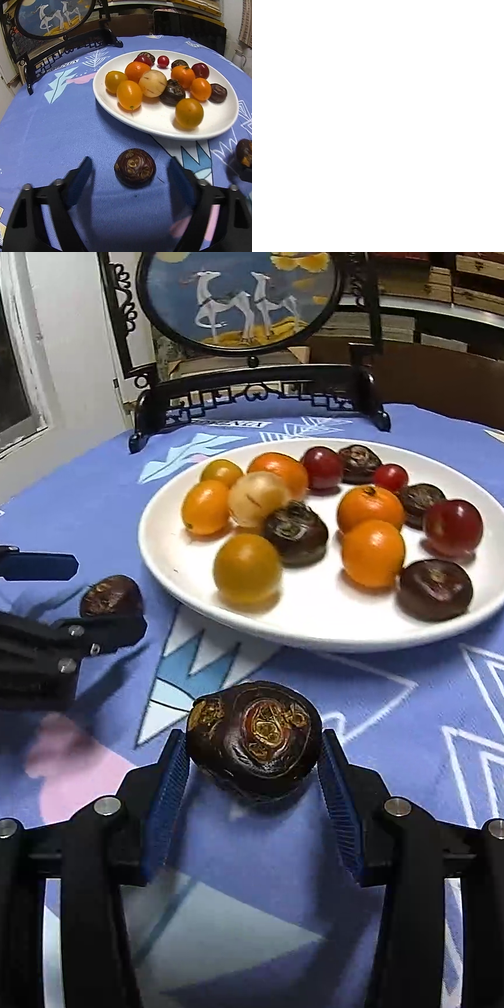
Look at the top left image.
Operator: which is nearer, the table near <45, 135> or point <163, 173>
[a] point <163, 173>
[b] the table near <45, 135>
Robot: [a]
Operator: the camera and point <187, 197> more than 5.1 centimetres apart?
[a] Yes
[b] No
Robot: [a]
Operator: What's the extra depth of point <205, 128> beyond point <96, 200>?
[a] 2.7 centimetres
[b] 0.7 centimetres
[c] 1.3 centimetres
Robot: [a]
